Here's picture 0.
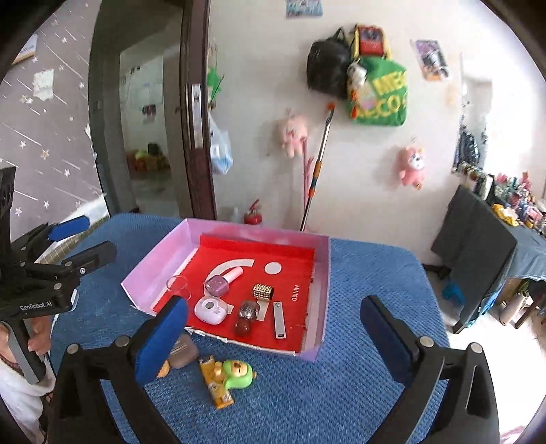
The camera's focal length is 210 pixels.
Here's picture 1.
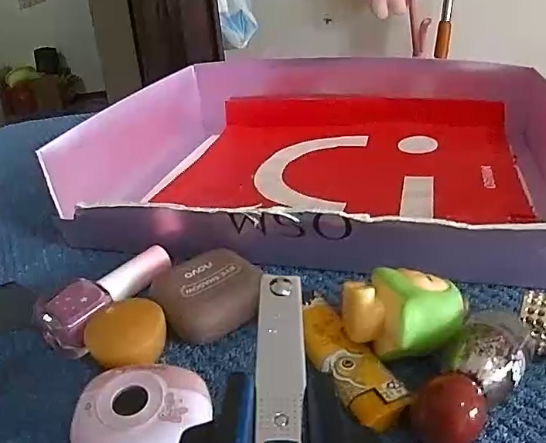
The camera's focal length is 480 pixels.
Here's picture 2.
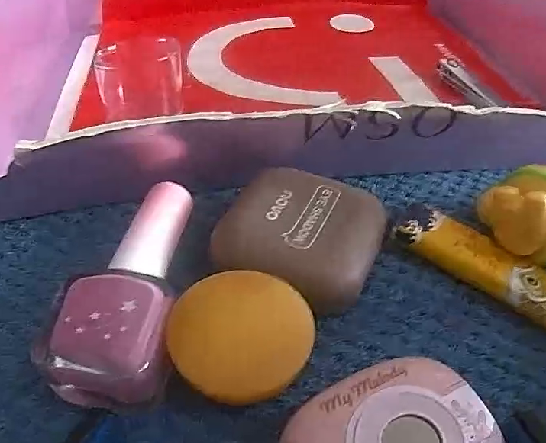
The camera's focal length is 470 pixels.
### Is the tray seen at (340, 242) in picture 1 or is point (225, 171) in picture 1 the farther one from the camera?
point (225, 171) in picture 1

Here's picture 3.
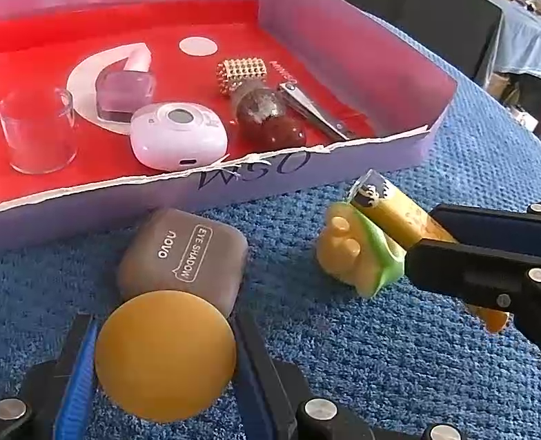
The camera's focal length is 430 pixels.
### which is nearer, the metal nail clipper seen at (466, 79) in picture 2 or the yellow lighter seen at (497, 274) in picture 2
the yellow lighter

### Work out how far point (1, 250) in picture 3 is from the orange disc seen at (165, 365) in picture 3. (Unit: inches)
4.1 inches

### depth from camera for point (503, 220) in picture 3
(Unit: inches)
5.7 inches

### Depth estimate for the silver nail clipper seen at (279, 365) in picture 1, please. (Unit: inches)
4.7 inches

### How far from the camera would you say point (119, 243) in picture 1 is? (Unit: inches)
10.5 inches

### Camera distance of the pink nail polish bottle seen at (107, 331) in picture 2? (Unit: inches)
4.3 inches

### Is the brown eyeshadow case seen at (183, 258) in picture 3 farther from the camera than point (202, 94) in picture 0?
no

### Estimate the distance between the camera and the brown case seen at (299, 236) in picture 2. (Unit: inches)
5.3 inches

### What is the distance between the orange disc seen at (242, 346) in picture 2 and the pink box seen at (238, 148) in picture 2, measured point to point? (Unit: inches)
2.8 inches

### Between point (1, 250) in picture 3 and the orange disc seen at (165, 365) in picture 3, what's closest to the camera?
the orange disc seen at (165, 365) in picture 3

